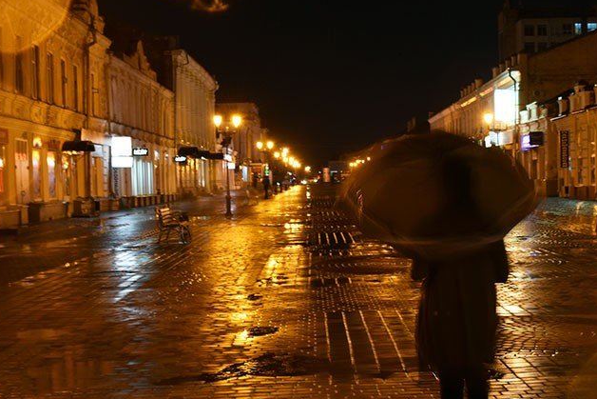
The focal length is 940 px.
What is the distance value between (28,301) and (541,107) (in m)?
55.0

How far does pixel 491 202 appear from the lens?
4997 millimetres

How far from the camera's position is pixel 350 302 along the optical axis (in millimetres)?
13209

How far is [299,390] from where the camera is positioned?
7712 mm

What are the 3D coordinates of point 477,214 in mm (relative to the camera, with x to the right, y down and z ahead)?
(968, 82, 5007)

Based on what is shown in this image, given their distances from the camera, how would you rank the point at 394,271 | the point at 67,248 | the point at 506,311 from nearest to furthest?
the point at 506,311, the point at 394,271, the point at 67,248

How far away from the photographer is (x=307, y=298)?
13.8 meters

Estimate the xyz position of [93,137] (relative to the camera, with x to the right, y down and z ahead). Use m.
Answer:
(-10.14, -3.05, 47.42)

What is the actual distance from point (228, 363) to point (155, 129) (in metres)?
57.3

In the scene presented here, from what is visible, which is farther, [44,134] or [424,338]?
[44,134]

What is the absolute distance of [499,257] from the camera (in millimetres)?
5176

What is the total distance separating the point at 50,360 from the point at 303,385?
2.82m

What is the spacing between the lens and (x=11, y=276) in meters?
17.5

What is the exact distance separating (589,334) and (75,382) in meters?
5.37

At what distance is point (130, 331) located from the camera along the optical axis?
36.1 ft

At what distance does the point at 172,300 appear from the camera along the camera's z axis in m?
13.9

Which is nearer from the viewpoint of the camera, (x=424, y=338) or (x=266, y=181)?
(x=424, y=338)

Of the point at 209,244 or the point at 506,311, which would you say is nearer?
the point at 506,311

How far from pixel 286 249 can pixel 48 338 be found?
1267 cm

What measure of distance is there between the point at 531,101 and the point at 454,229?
65022 mm

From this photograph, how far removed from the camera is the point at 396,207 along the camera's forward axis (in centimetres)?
504

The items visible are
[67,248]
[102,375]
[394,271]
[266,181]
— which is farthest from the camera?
[266,181]

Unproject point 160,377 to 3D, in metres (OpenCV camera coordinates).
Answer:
(-1.23, 1.58, 8.37)
